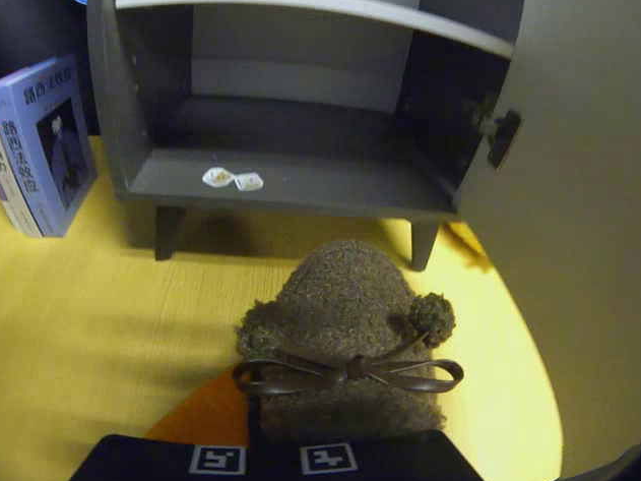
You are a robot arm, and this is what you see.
distance the shoe cabinet at column 307, row 47 to the yellow wooden floor at column 43, row 331 - 56.0 centimeters
camera range to the yellow wooden floor at column 43, row 331 - 23.9 centimeters
the shoe cabinet at column 307, row 47 camera range - 43.4 centimeters
the point at column 323, row 237 depth (from camera) - 41.6 centimeters
the point at column 463, row 383 depth - 28.8 centimeters
additional distance the point at column 34, row 117 beyond the point at column 217, row 468 - 17.4 centimeters
